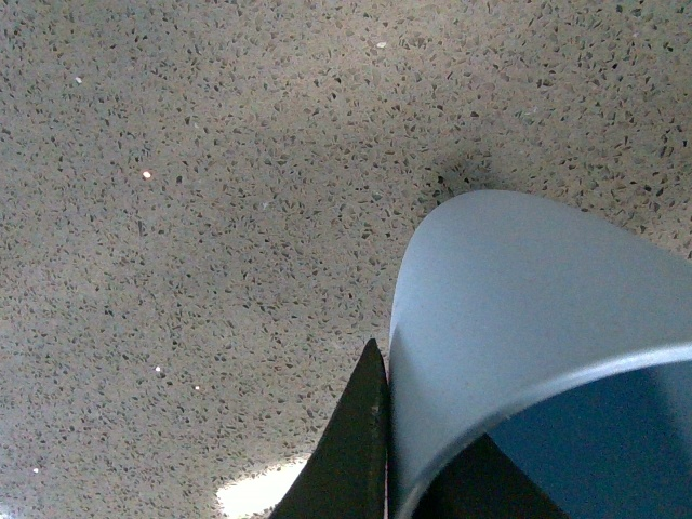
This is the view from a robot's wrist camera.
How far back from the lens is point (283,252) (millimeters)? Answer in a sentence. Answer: Point (283,252) sits about 186 mm away.
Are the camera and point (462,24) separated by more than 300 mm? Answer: no
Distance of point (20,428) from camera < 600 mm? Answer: yes
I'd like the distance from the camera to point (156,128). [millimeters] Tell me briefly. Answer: About 188 mm.
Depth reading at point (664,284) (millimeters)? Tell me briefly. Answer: Looks like 66 mm.
